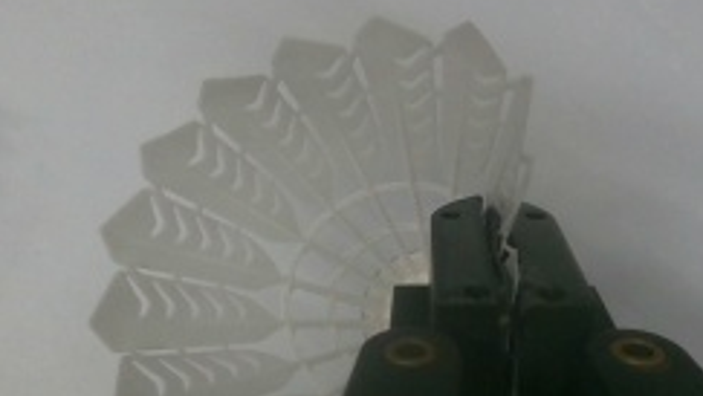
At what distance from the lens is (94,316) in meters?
0.182

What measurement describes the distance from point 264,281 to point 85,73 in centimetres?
9.2

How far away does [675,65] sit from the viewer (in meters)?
0.188

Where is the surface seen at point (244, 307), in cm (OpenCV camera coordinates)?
(-2.9, 3.1, 17.9)

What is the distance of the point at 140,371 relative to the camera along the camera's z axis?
0.578 ft

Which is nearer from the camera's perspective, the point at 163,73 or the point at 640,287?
the point at 640,287

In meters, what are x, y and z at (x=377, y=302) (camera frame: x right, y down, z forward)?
(0.008, 0.029, 0.174)

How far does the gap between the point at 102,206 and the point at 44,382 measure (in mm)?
51

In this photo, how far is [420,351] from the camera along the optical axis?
0.075 meters

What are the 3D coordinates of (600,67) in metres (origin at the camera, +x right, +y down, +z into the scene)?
(0.078, -0.041, 0.190)

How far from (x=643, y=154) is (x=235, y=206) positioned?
120mm

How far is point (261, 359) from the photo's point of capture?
17.4 centimetres

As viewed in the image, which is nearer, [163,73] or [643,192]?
[643,192]

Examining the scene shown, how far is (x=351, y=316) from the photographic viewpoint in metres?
0.175

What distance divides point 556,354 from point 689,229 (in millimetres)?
118

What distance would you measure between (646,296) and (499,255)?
90 mm

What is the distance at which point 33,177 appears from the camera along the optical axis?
0.655 feet

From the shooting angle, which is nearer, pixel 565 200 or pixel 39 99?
pixel 565 200

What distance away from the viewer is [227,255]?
0.596 feet

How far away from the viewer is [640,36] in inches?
7.57

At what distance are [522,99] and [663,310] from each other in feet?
0.245
